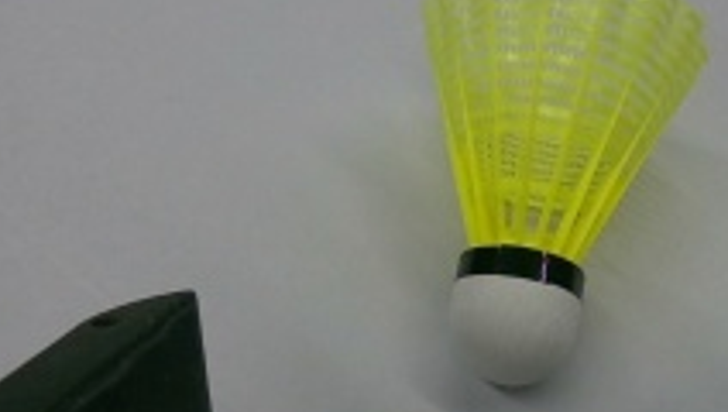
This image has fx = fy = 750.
Input: how far away is point (149, 166) from the camera in this shot
[m]
Output: 0.197 m
Input: Give me the depth of point (595, 115). [m]
Output: 0.142 m
Input: At which pixel can you see a yellow shuttlecock, and how far away, in m? Don't guess: give "None" if it isn't shown.
Output: (547, 193), 0.142 m
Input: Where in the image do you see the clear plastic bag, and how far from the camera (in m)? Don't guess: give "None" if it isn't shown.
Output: None
